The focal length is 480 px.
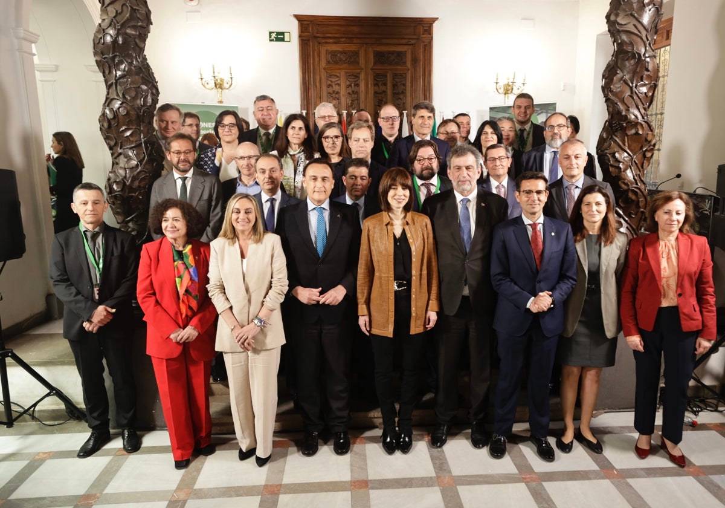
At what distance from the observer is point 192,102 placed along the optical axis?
8.23m

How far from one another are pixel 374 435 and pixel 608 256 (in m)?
2.01

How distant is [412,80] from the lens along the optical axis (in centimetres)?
863

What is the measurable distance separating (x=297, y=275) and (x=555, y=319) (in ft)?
5.45

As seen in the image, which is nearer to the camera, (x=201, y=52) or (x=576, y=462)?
(x=576, y=462)

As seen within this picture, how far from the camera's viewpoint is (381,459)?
3.16 m

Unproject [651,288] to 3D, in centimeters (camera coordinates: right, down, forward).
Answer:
(176, 21, 291)

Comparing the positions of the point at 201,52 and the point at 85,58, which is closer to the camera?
the point at 85,58

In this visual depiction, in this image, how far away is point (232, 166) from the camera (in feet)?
13.7

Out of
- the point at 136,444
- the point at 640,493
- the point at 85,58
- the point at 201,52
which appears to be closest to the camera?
the point at 640,493

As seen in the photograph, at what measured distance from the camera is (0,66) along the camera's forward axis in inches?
164

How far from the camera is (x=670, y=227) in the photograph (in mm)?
2861

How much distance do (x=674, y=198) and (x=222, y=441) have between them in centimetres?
338

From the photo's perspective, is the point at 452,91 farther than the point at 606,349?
Yes

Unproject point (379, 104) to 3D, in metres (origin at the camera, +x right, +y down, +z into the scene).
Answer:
(0.31, -2.71, 8.68)

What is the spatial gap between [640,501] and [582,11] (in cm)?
859

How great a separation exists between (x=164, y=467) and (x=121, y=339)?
899 millimetres

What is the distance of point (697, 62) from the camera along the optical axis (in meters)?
5.27

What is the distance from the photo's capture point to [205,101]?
27.0ft

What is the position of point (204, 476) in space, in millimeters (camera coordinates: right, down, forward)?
(-1003, 1413, 3031)

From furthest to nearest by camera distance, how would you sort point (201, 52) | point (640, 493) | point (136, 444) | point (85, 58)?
point (201, 52), point (85, 58), point (136, 444), point (640, 493)

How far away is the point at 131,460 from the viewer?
10.6 feet

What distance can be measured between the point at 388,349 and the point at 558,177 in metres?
2.24
